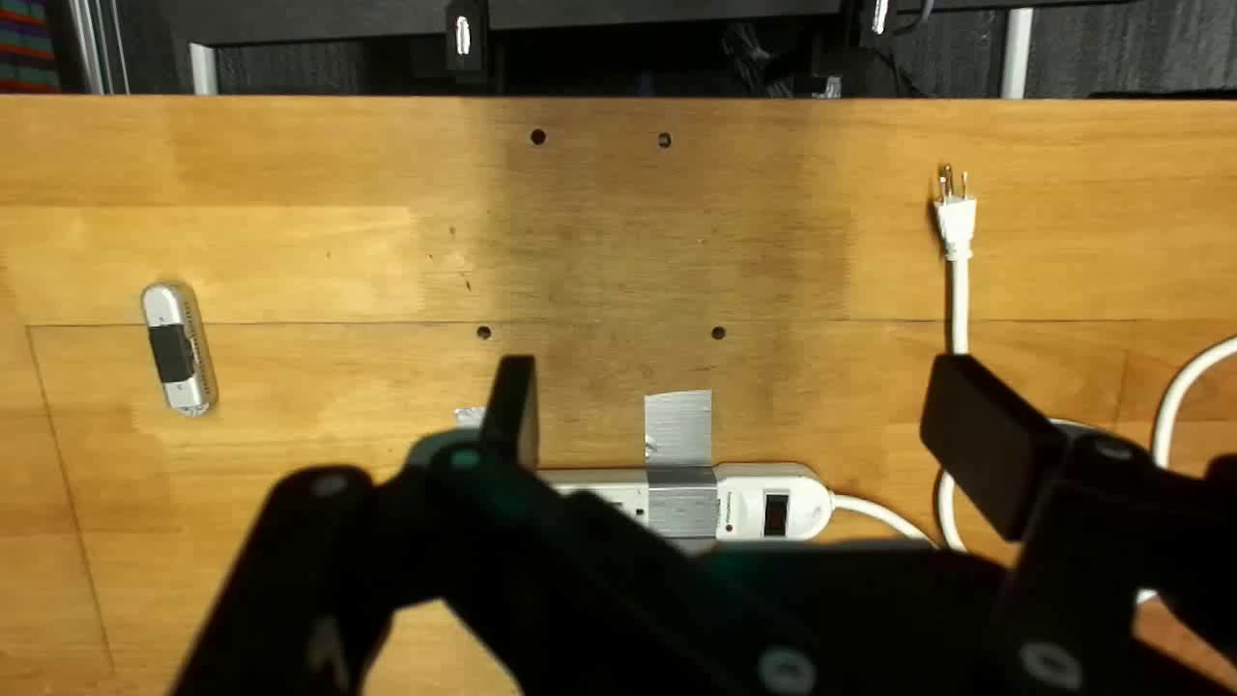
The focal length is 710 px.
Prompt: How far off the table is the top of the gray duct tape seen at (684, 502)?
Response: 1.1 in

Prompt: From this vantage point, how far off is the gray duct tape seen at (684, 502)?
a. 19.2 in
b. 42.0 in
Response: a.

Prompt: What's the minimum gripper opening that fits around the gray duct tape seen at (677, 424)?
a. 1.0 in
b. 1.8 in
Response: b.

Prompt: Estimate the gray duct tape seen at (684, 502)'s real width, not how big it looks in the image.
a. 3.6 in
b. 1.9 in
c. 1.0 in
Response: b.

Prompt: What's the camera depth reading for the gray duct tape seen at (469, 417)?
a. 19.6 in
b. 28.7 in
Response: a.

